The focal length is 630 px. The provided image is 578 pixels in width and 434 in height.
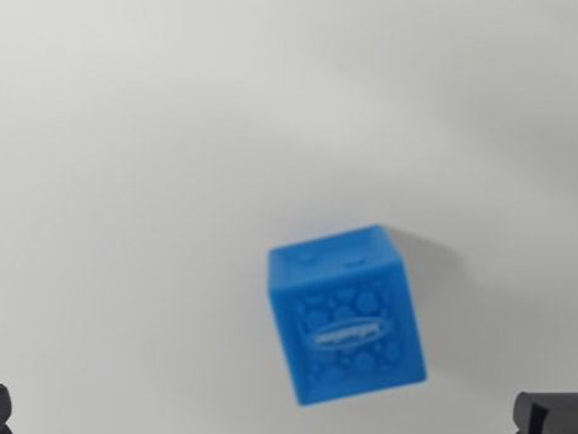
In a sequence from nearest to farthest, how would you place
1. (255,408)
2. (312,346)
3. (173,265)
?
(312,346), (173,265), (255,408)

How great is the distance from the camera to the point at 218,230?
11.34 inches

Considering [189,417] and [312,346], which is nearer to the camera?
[312,346]

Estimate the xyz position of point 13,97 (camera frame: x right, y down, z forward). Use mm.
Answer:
(-118, -51, 270)

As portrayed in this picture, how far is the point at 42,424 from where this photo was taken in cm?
31.1

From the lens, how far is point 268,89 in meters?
0.27

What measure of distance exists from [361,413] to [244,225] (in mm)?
113

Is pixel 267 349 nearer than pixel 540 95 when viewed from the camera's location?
No

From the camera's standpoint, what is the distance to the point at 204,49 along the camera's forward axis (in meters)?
0.27

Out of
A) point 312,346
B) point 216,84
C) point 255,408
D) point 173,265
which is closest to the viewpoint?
point 312,346

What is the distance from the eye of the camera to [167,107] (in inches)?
10.74

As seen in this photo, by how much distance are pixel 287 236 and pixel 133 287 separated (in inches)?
3.00

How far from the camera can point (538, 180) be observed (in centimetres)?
28.6

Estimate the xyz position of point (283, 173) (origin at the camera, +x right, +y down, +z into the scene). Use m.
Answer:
(-0.003, -0.019, 0.282)

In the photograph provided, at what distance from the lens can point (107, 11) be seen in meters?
0.26

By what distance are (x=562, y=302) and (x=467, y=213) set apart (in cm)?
6.4

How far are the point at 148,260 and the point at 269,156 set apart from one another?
2.92 inches

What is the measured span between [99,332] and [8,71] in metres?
0.12

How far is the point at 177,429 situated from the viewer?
314 millimetres

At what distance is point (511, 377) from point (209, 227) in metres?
0.16

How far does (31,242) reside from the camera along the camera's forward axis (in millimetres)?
287

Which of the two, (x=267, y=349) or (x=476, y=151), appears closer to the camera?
(x=476, y=151)

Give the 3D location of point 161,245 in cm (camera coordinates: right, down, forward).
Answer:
(-5.9, 1.3, 28.9)
